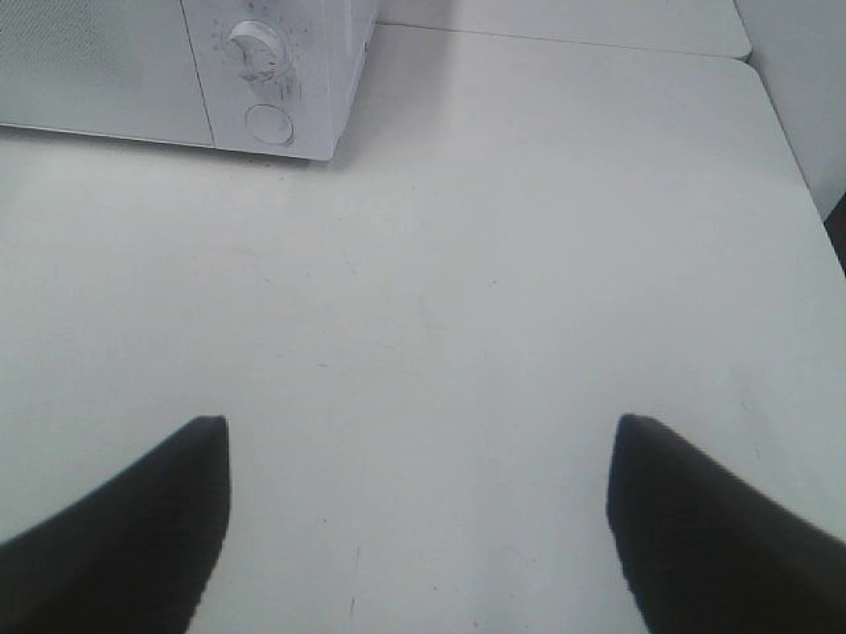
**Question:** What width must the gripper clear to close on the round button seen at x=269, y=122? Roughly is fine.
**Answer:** Something like 0.04 m.

